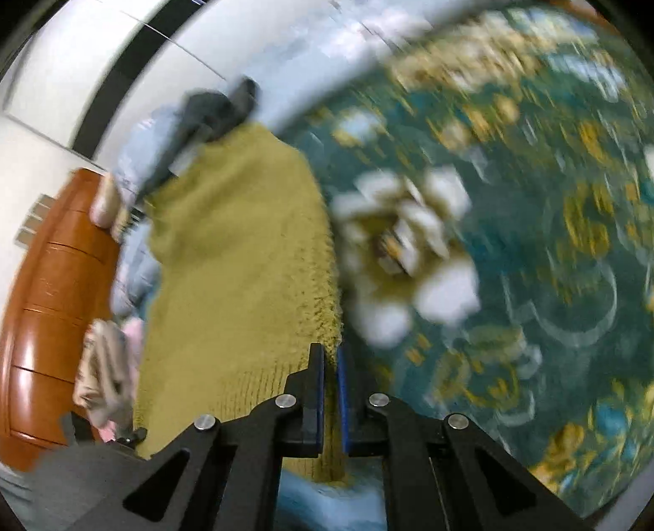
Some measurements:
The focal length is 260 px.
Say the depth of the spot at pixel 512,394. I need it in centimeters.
approx. 11.7 cm
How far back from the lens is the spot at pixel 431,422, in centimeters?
approx. 6.4 cm
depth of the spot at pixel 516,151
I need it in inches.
approx. 6.6 in
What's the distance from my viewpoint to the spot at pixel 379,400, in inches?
approx. 2.9 in
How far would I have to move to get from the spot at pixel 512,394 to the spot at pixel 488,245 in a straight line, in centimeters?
approx. 10.6 cm
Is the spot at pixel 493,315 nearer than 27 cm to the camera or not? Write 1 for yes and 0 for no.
1
